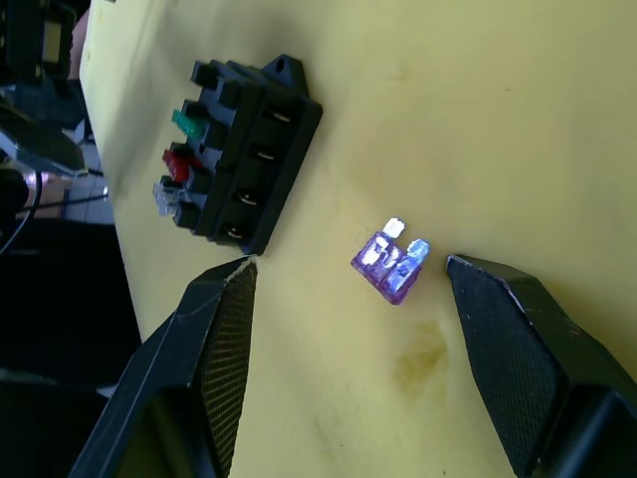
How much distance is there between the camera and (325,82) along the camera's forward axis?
5.35 inches

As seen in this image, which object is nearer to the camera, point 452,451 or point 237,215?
point 452,451

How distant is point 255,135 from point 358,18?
0.165 ft

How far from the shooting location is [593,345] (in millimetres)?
64

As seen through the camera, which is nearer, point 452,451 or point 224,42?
point 452,451

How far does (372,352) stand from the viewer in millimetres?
109

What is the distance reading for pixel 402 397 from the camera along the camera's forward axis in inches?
3.96

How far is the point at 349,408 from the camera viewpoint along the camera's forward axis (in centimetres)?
11.3

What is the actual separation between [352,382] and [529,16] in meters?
0.101

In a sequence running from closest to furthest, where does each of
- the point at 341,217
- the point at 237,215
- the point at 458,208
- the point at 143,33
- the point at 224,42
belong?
the point at 458,208 → the point at 341,217 → the point at 237,215 → the point at 224,42 → the point at 143,33

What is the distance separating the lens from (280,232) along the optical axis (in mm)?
150

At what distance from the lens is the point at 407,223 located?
10.4 centimetres

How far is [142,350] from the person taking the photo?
0.065 meters

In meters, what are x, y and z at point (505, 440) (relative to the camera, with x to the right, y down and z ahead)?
(0.036, 0.039, 0.074)

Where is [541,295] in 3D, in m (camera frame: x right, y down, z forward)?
(0.042, 0.011, 0.073)

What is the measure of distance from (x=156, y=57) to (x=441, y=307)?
26.7cm

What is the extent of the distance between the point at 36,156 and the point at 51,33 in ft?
0.247

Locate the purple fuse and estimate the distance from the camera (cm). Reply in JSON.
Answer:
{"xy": [391, 264], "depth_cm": 10.3}
